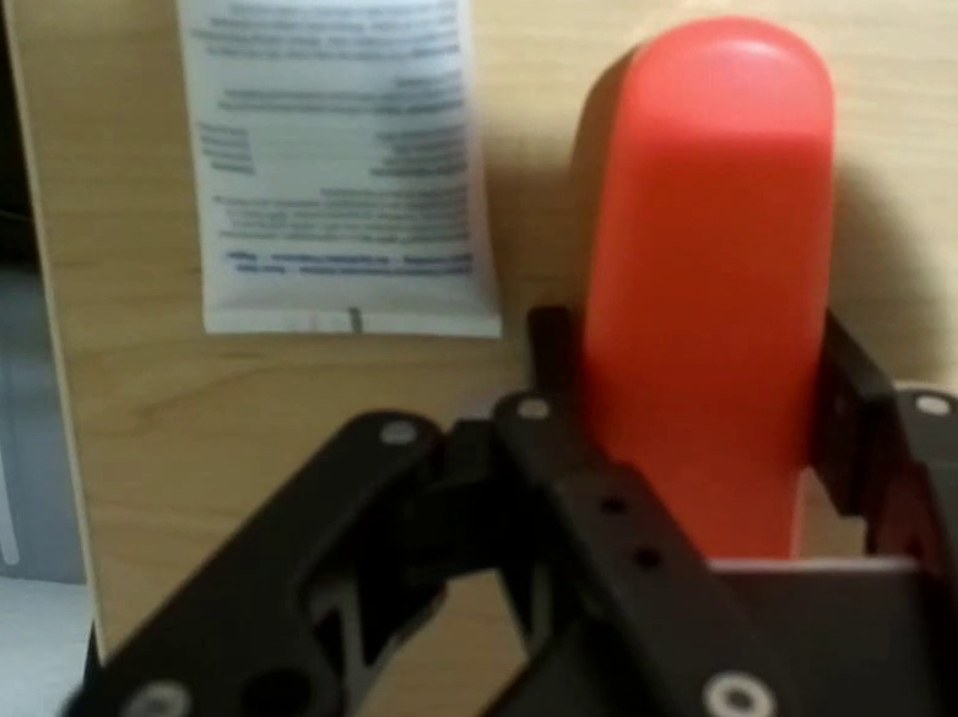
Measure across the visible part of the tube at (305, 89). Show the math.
Real size ≈ 4.3 cm
Edge pixels: (186, 100), (472, 74)
Apparent size = √((472 - 186)² + (100 - 74)²) = 287 px
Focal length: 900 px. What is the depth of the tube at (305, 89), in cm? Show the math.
Distance from the camera = focal length × real size / apparent size = 900 × 4.3 / 287 = 13.5 cm
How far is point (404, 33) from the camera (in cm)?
13.0
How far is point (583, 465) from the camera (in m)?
0.11
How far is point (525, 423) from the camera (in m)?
0.12
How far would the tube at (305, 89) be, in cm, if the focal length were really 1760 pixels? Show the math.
Distance from the camera = focal length × real size / apparent size = 1760 × 4.3 / 287 = 26.4 cm
